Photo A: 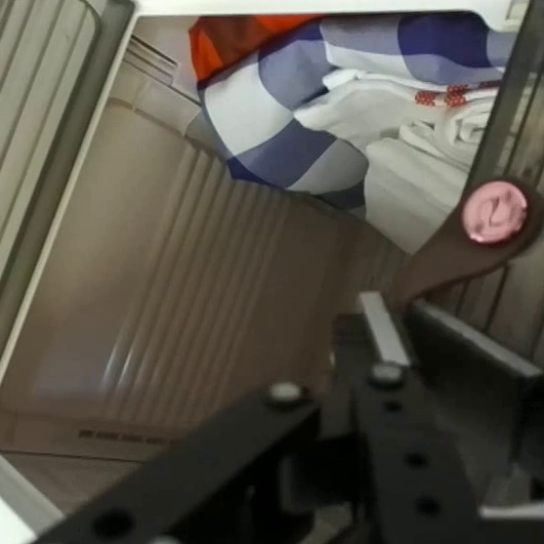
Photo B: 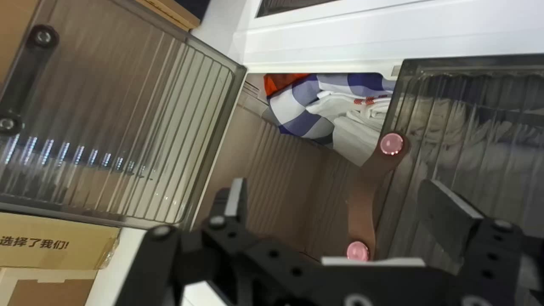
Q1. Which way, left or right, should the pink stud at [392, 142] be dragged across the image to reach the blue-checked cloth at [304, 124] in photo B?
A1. left

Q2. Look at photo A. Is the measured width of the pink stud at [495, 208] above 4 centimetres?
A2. No.

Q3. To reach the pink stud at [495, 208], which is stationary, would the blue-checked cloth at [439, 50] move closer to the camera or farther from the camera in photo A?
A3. closer

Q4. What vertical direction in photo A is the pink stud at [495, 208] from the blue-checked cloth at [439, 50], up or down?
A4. down

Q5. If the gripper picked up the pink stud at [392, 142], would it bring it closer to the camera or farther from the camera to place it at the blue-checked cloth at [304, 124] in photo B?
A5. farther

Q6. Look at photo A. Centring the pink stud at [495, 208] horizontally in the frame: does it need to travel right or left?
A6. left

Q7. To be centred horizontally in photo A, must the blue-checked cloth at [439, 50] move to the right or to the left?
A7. left

